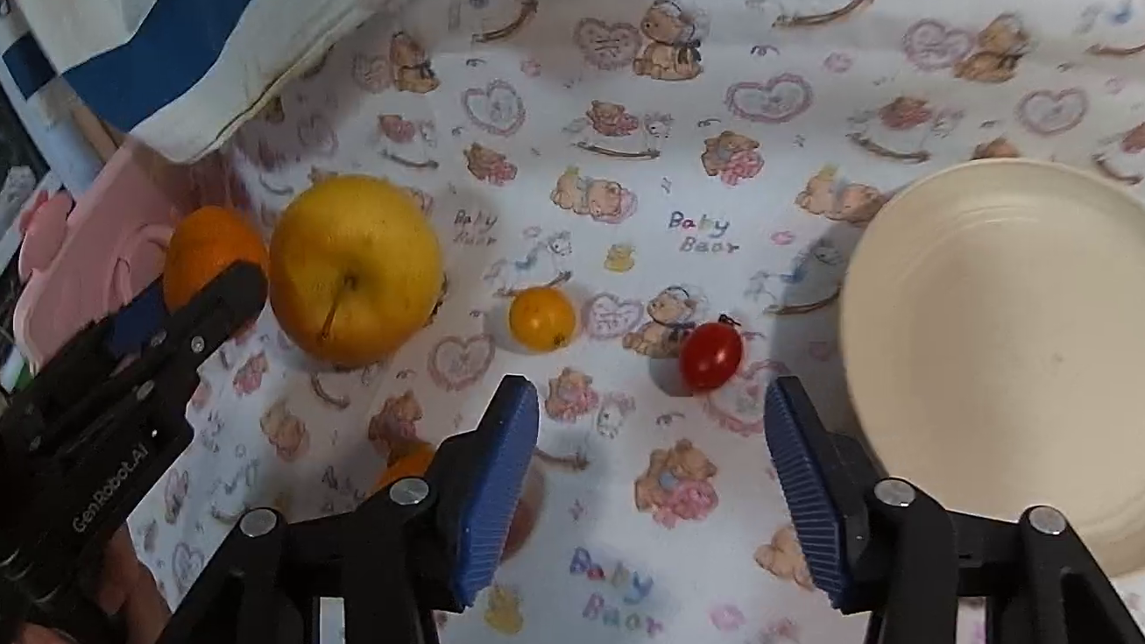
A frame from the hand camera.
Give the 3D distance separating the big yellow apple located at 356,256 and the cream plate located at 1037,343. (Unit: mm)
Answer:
286
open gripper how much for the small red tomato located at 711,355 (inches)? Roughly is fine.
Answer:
1
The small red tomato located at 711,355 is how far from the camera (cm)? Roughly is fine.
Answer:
20
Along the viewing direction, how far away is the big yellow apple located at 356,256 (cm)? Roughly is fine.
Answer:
21
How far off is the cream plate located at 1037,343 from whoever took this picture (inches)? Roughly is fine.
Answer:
7
